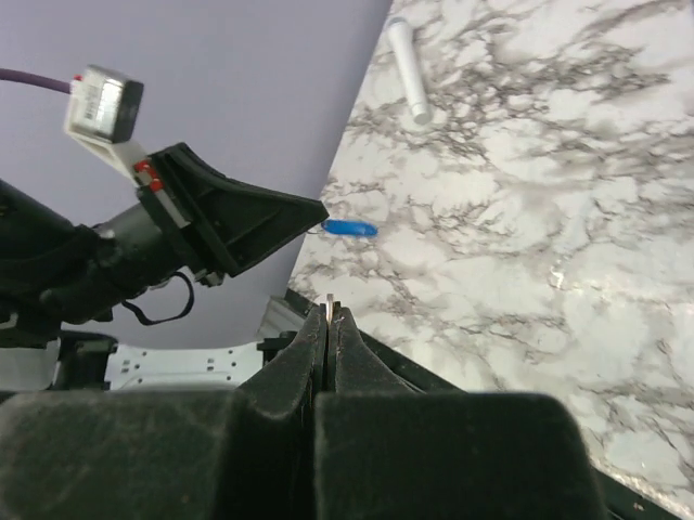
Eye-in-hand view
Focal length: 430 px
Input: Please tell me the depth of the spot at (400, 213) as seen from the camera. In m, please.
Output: 0.662 meters.
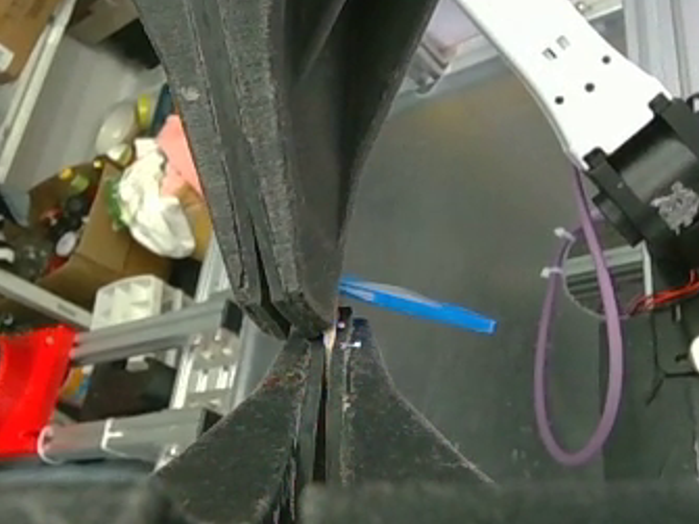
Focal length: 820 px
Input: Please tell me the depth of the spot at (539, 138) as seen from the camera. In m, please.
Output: 0.709 meters.
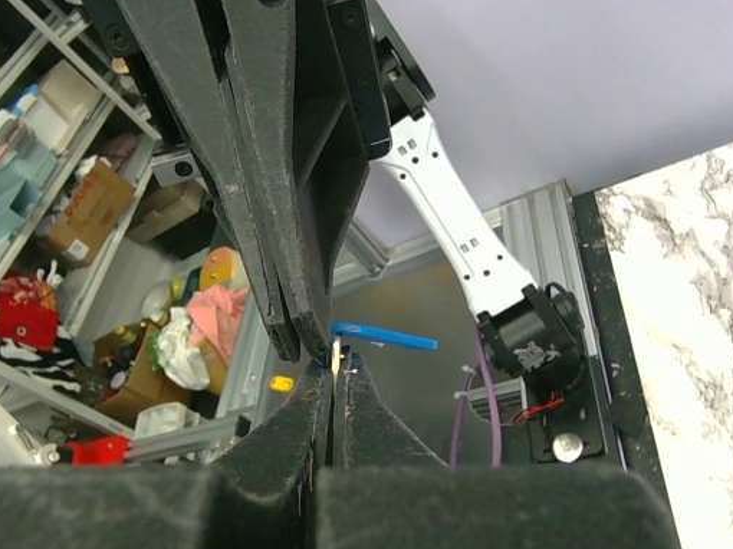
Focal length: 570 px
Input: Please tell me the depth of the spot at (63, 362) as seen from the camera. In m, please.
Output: 1.867 meters.
